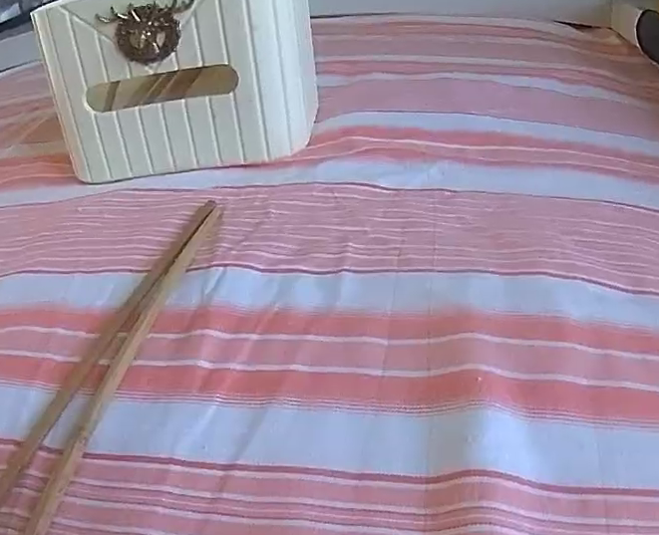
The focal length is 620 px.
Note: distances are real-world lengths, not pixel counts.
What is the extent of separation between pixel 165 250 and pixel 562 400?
0.658ft

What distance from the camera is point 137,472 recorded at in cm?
18.4

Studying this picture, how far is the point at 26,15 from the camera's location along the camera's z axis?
3.157 feet

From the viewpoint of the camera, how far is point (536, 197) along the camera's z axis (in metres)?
0.318

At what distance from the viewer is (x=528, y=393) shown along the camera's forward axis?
20.1 centimetres

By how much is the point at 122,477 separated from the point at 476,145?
28.8 centimetres

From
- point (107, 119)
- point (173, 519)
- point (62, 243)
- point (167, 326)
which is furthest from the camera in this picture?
point (107, 119)

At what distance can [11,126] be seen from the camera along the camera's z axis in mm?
542

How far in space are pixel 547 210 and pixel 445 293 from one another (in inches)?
3.78

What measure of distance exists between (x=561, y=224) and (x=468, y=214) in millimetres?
48

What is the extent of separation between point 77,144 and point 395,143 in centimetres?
20.2

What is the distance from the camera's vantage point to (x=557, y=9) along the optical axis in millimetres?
718

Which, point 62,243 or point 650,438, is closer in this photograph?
point 650,438

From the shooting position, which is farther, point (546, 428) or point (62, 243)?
point (62, 243)

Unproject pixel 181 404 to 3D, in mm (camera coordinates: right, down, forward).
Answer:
(-53, 48, 209)

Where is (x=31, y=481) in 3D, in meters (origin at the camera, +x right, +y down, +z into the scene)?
(-0.103, 0.068, 0.183)

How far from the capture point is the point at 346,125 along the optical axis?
41.1 centimetres

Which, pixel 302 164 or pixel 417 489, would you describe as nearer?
pixel 417 489

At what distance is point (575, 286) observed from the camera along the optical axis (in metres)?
0.251

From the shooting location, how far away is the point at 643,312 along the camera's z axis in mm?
235

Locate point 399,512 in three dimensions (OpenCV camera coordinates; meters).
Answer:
(0.020, 0.070, 0.165)

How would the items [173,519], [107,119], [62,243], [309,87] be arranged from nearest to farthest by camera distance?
[173,519] < [62,243] < [107,119] < [309,87]

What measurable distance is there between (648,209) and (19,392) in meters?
0.324
